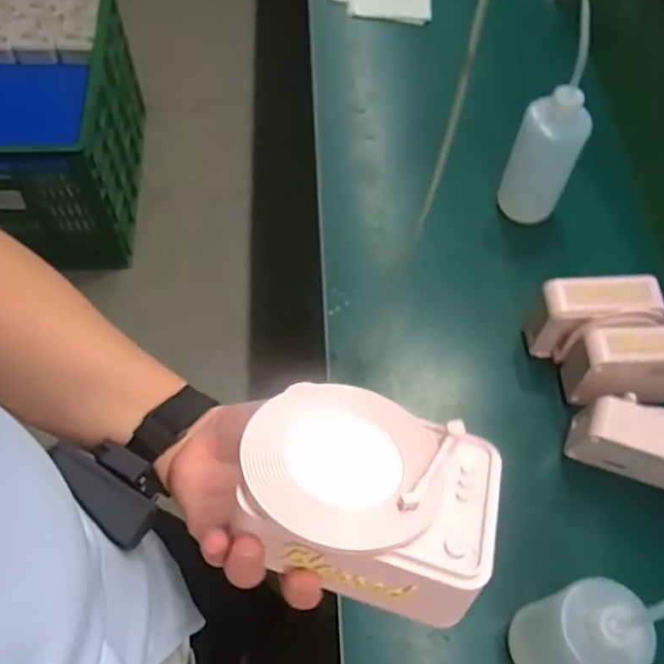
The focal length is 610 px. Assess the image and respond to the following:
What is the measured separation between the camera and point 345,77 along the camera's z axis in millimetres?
950

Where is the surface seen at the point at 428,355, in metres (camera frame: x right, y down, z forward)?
(0.114, 0.029, 0.719)

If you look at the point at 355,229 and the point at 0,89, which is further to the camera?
the point at 0,89

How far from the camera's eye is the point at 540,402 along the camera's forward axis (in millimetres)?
685

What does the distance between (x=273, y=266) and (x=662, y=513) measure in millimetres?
1296

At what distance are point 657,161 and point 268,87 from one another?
4.653ft

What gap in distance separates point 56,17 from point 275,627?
146.5 centimetres

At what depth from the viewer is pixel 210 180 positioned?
6.175 feet

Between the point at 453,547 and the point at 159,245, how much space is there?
5.450 ft

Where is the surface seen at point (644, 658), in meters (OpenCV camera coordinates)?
(0.230, 0.240, 0.420)

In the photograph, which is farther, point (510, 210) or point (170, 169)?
point (170, 169)

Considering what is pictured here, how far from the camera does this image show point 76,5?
5.312 ft

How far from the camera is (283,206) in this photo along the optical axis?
179.7 cm

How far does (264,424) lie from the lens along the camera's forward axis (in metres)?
0.31

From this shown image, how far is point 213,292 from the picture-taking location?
177.3 centimetres

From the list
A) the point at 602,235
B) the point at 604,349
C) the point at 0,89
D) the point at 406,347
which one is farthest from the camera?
the point at 0,89

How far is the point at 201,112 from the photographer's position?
2024 mm

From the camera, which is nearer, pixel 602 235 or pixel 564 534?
pixel 564 534

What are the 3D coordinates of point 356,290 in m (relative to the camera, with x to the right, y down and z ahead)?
(0.031, -0.050, 0.759)

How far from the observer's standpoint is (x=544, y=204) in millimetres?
777

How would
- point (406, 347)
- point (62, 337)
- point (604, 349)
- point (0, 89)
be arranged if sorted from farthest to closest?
point (0, 89) > point (406, 347) > point (604, 349) > point (62, 337)

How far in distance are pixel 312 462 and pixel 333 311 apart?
458 mm

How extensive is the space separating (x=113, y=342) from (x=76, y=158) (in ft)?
3.64
